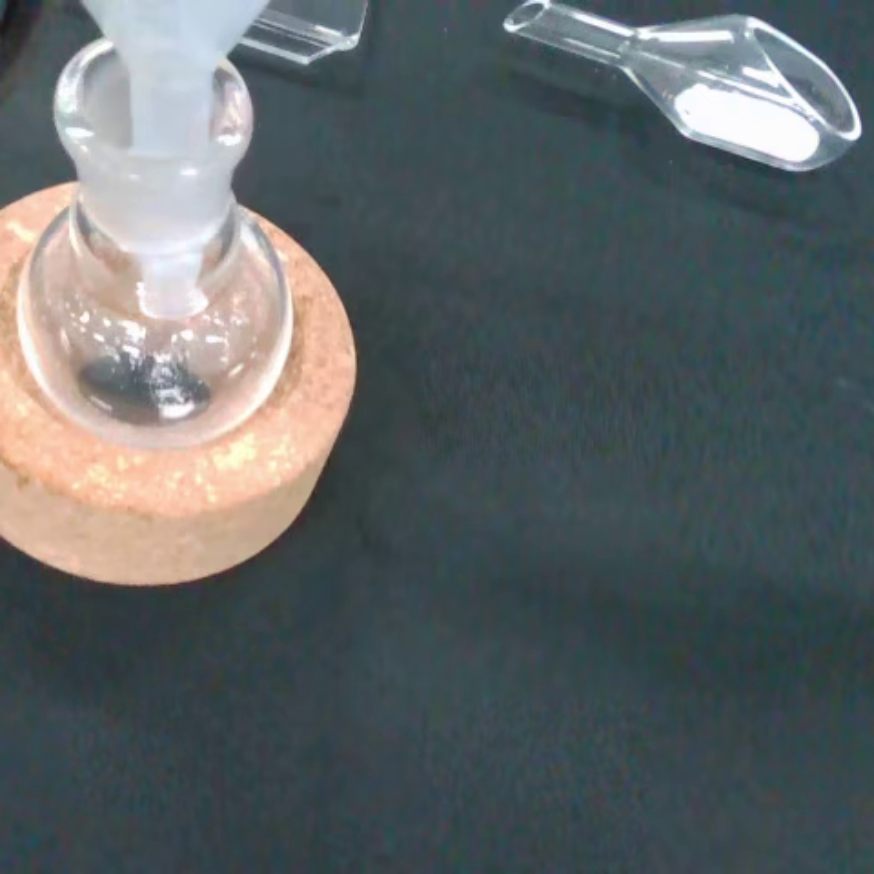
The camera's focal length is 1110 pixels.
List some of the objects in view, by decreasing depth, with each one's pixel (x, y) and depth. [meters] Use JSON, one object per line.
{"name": "white powder", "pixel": [778, 132], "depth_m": 0.324}
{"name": "clear weighing scoop", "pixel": [736, 84], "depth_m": 0.320}
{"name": "round-bottom glass flask", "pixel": [155, 312], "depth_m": 0.184}

